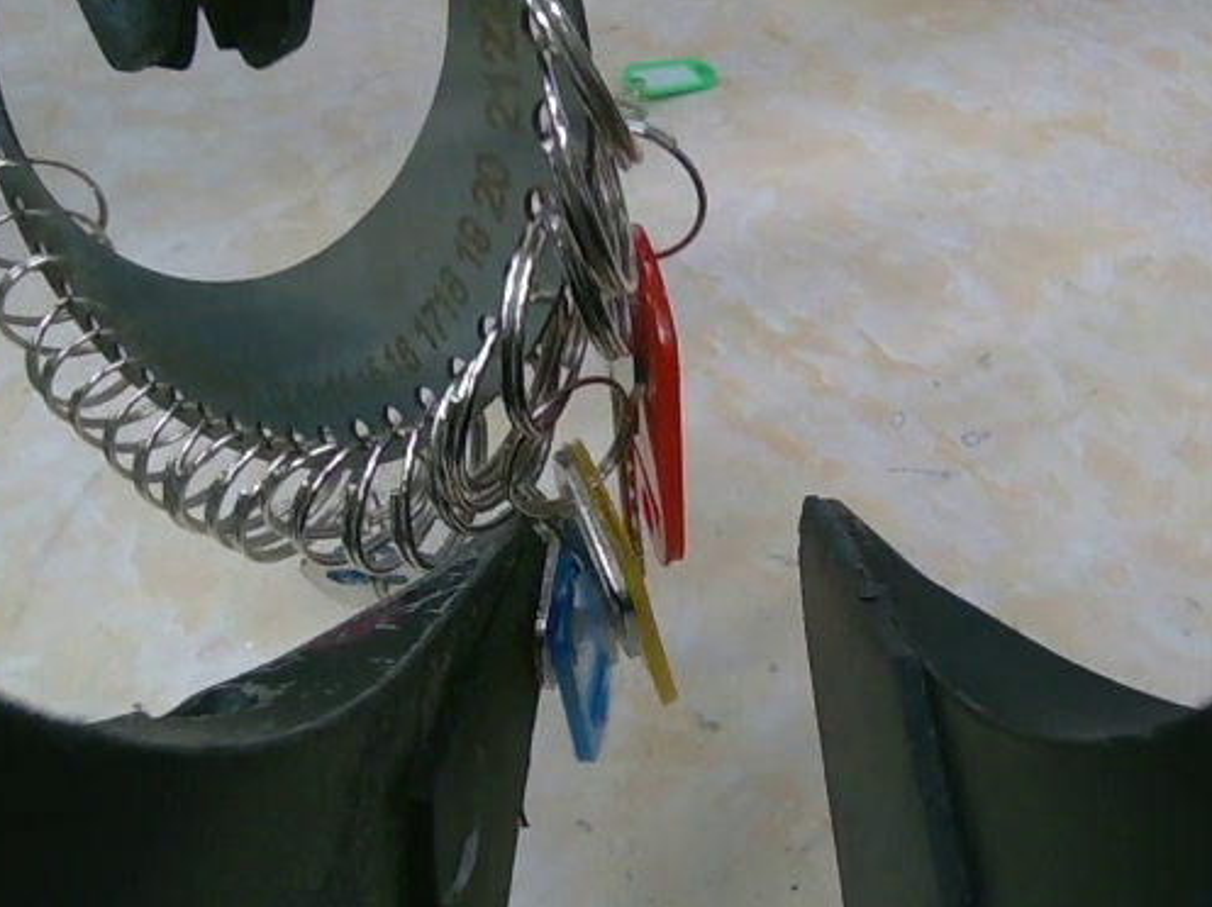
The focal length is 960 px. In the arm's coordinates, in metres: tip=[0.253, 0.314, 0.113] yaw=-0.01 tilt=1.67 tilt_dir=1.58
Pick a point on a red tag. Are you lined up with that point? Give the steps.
Red tag: at (662, 430)
Where the gripper would land if lowered vertically: (636, 793)
Offset right in the image ≈ -0.007 m (as if seen from straight overhead; perspective puts the point's pixel right of the landing spot)
Offset up in the image ≈ -0.018 m (as if seen from straight overhead; perspective puts the point's pixel above the landing spot)
Image right, in the arm's axes = (cos(yaw), sin(yaw)) = (cos(-0.01), sin(-0.01)) = (1.000, -0.010)
Image up, in the arm's axes = (-sin(yaw), cos(yaw)) = (0.010, 1.000)
Move = offset right × image right + offset up × image up = -0.007 × (1.000, -0.010) + (-0.018) × (0.010, 1.000) = (-0.007, -0.018) m
Goal = tip + move = (0.253, 0.314) + (-0.007, -0.018) = (0.246, 0.296) m
Distance to move = √((-0.007)² + (-0.018)²) = 0.019 m
Lined up (within 0.02 m)? 0.019 < 0.02, so yes
